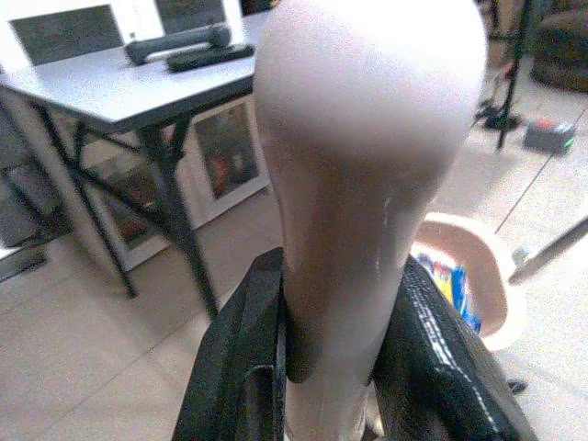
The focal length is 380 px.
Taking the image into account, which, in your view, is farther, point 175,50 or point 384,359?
point 175,50

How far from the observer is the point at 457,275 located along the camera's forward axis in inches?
24.31

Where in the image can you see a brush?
[368,184]

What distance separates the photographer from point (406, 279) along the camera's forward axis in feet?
0.228

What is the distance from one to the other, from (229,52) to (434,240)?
1.505ft

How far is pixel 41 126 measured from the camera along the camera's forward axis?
0.896 m

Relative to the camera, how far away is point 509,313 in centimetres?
50.9

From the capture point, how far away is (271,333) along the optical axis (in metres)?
0.063

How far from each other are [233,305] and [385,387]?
31 mm

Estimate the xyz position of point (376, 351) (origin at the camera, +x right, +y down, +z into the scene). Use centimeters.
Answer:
(1.5, 2.4, 6.9)

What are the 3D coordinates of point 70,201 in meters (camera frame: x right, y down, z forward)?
(-0.631, -0.057, 1.045)

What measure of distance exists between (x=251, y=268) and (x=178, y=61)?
59.7cm

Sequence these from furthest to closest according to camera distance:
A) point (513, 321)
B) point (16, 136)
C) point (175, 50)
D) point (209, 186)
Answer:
point (209, 186)
point (16, 136)
point (175, 50)
point (513, 321)

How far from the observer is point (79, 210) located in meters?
1.037

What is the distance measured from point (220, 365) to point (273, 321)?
0.037 ft

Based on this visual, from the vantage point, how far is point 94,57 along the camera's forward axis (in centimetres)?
80.9

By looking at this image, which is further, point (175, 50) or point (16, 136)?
point (16, 136)

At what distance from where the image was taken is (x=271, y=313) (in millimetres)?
67
